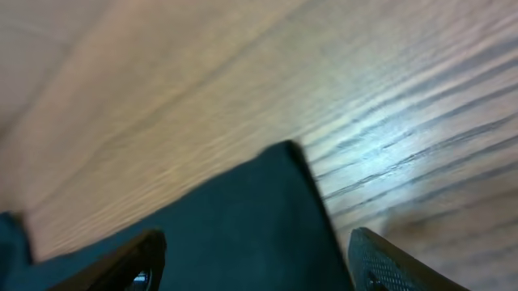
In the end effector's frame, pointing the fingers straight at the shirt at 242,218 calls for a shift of 0.4in left and 2.0in down.
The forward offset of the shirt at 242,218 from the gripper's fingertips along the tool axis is 2.8in.
